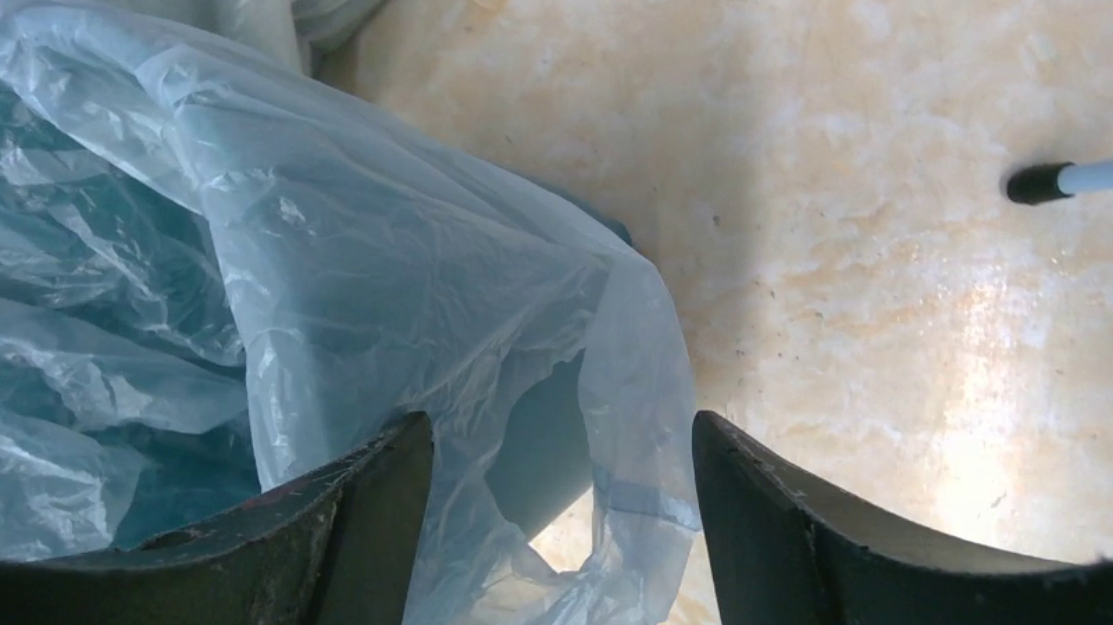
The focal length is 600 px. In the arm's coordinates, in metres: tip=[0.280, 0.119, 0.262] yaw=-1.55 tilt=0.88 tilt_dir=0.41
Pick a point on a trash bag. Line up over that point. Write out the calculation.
Trash bag: pixel (423, 281)
Going straight down, the gripper lands at: (731, 342)
Error right in the picture ≈ -0.037 m
Error up in the picture ≈ 0.034 m
Picture right, in the arm's axes = (cos(yaw), sin(yaw)) = (cos(-1.55), sin(-1.55)) = (0.021, -1.000)
Picture up, in the arm's axes = (-sin(yaw), cos(yaw)) = (1.000, 0.021)
Move = error right × picture right + error up × picture up = -0.037 × (0.021, -1.000) + 0.034 × (1.000, 0.021) = (0.033, 0.038) m
New position = tip + move = (0.280, 0.119) + (0.033, 0.038) = (0.313, 0.157) m
Distance to move = √(0.033² + 0.038²) = 0.050 m
Lined up before moving (within 0.02 m)? 0.050 ≥ 0.02, so no
